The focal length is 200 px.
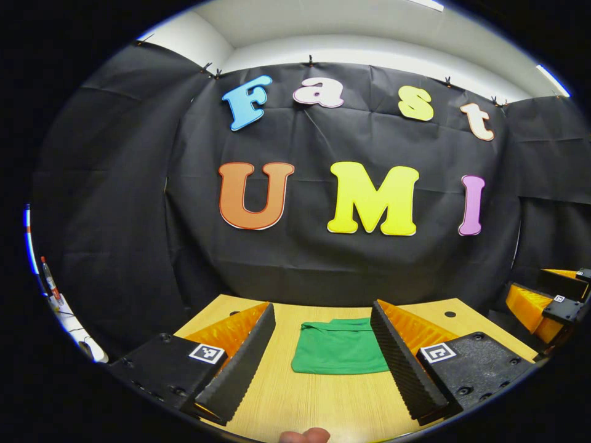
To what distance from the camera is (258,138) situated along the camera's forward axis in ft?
2.44

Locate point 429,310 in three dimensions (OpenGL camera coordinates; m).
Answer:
(0.522, -0.412, -0.580)

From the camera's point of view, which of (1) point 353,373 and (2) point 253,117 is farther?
(2) point 253,117

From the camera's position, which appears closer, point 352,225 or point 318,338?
point 318,338

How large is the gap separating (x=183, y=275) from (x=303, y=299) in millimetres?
550

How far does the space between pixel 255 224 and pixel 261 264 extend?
0.18m

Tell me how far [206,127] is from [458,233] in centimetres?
121.6

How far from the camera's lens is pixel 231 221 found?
748mm

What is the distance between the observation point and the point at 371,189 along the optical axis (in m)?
0.67

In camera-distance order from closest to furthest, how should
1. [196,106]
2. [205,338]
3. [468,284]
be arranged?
[205,338], [468,284], [196,106]

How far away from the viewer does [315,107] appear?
0.69 meters

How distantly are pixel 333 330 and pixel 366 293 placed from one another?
0.24 m

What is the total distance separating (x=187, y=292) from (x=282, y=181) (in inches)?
28.02

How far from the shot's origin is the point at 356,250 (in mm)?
679

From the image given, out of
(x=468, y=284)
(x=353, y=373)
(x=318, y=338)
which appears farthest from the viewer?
(x=468, y=284)

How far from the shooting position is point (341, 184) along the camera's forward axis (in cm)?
69.1

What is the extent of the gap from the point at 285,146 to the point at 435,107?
0.74 meters

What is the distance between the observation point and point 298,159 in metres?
0.72

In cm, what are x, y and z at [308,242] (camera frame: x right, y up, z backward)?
(4.7, -8.5, -70.9)

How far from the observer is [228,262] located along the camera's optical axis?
0.75m

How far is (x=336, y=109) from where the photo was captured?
2.234 ft

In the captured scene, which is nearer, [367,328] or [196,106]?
[367,328]

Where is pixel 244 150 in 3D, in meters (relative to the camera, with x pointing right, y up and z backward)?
(-0.221, 0.330, -0.750)
